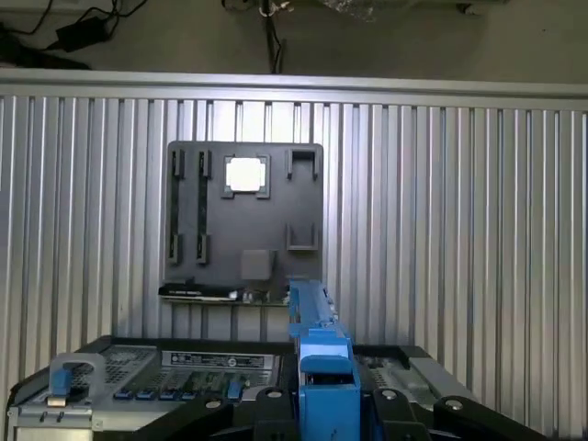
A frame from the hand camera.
Please tell me the depth of the surface at (248, 184) as seen from the camera. Answer in centimeters.

46.0 cm

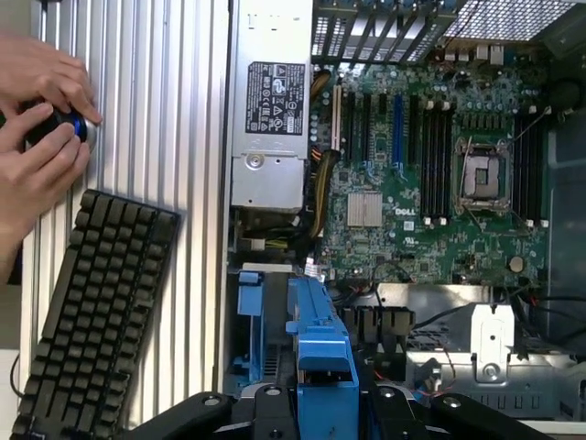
Please tell me the depth of the surface at (515, 94) as seen from the camera. Answer in centimeters.

47.8 cm

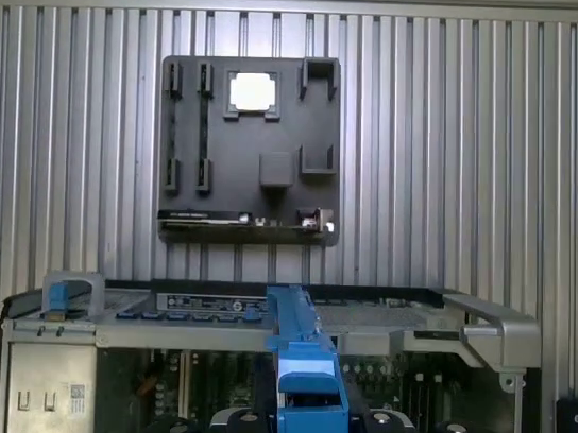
Please tell me the depth of the surface at (96, 107) as seen from the camera. Answer in centimeters.

47.4 cm

